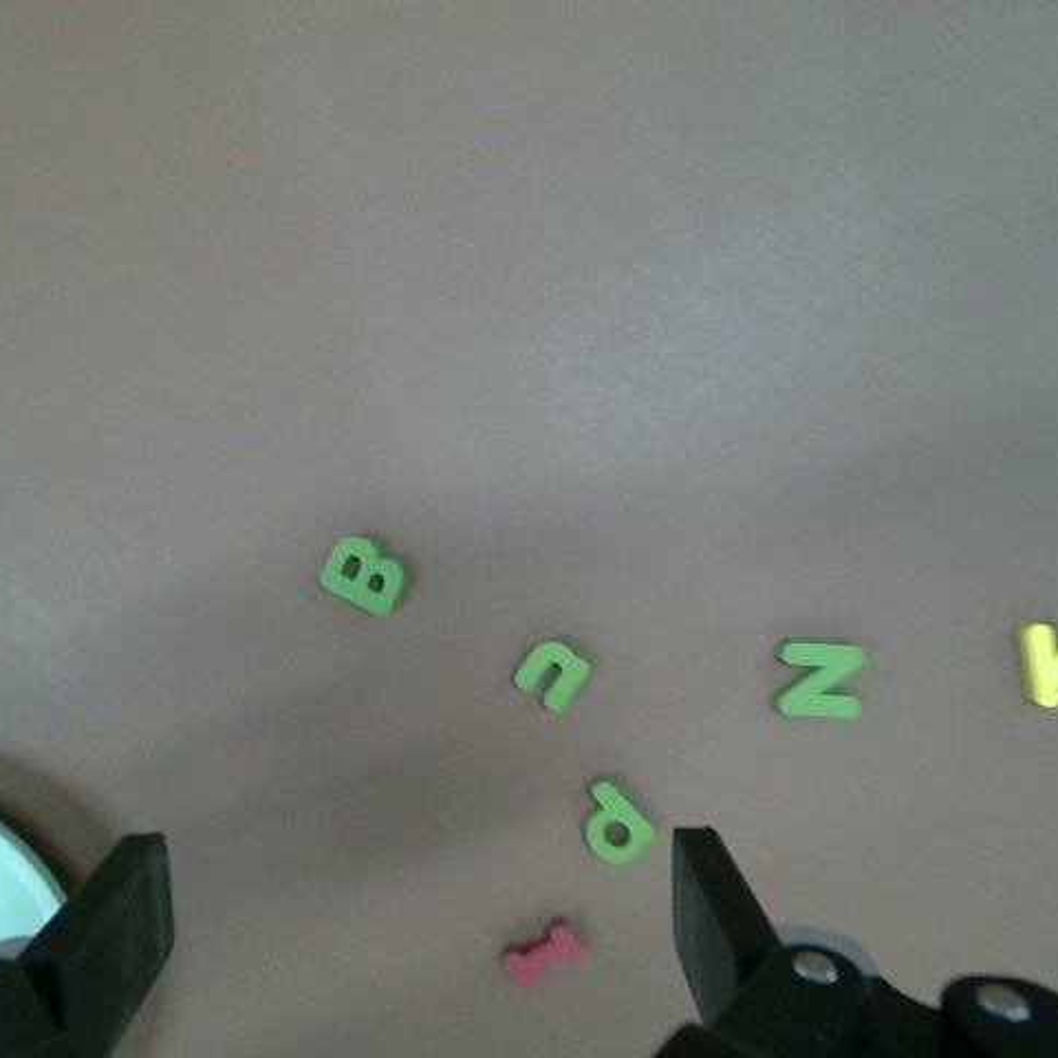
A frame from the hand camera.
The small green foam letter seen at x=369, y=578 lies at roughly 346 mm from the camera.
The width across the small green foam letter seen at x=369, y=578 works out to 31 mm.
